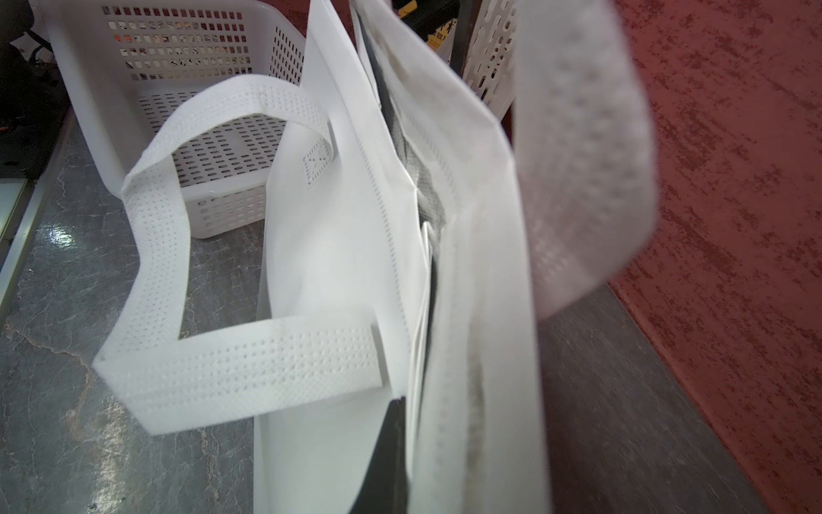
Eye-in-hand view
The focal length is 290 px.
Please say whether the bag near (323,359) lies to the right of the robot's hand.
No
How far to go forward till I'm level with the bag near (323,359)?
0.5 cm in the pointing direction.
